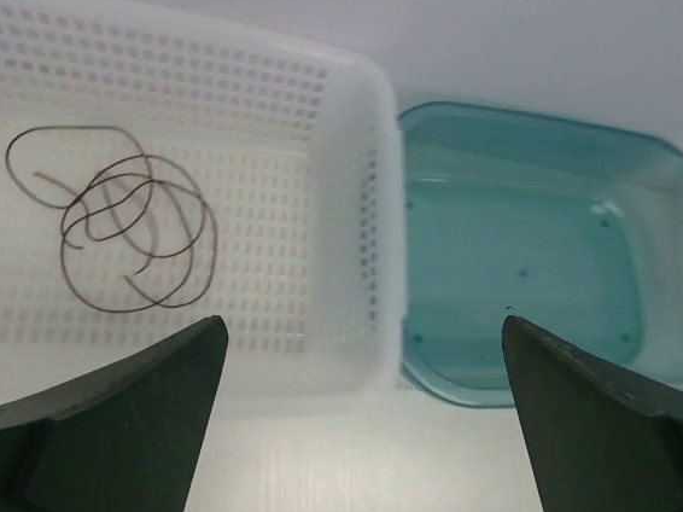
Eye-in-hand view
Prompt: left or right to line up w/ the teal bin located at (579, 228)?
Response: right

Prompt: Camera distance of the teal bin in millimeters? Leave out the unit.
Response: 511

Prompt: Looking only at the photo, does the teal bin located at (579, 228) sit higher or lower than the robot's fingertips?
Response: higher

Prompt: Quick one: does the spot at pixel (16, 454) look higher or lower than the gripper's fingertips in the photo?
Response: lower

